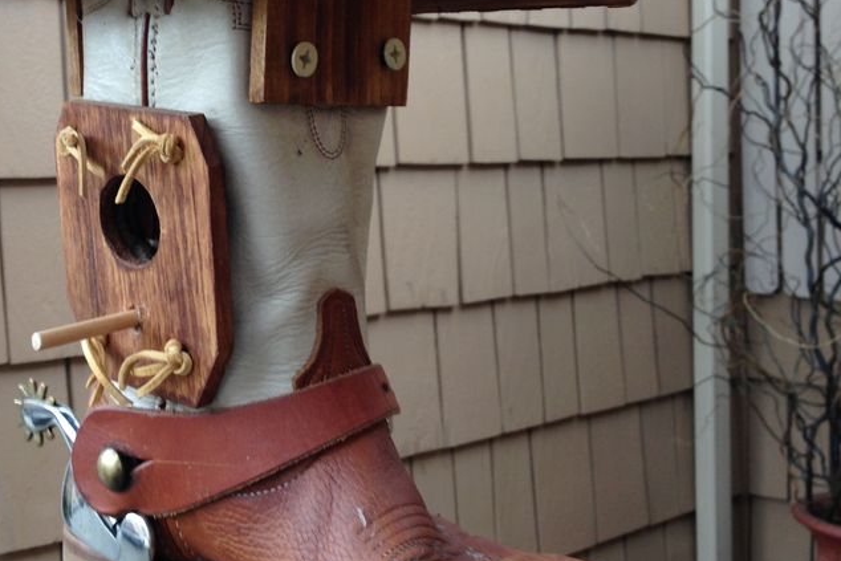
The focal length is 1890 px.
How far away does the cowboy boot at pixel (x=337, y=476) sit from the point where this was shot? Answer: approx. 82.0 centimetres
Distance of pixel (x=141, y=121) from the lens? Answer: approx. 85.0 centimetres
Give me the depth of the knotted cord at pixel (x=134, y=370). Answer: approx. 85.8 centimetres
depth from camera for the leather strap around boot at pixel (x=220, y=443) Answer: approx. 83.6 centimetres
The boot shaft at pixel (x=256, y=151) is how far from the camera? Answer: approx. 83.8 centimetres
Camera distance of pixel (x=159, y=357)? Answer: approx. 84.3 centimetres
